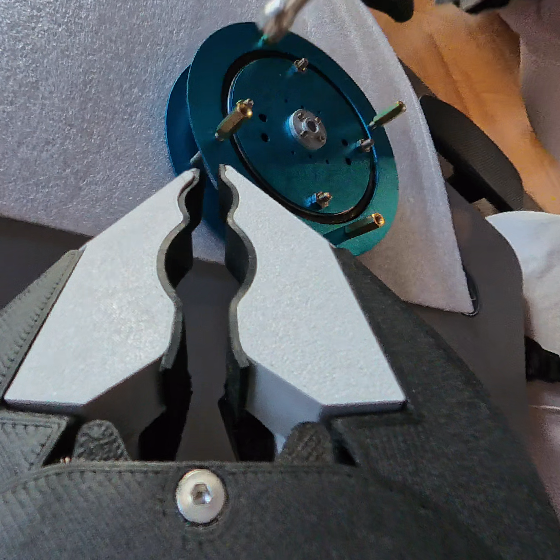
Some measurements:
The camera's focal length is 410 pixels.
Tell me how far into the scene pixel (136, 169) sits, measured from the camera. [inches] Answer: It's 6 inches away.
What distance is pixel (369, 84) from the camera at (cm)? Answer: Around 28 centimetres.
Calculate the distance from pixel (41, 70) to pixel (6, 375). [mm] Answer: Close to 129 millimetres.
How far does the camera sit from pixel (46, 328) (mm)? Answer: It's about 73 millimetres away.
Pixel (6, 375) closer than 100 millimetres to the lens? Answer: yes
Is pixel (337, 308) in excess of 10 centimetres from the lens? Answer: no
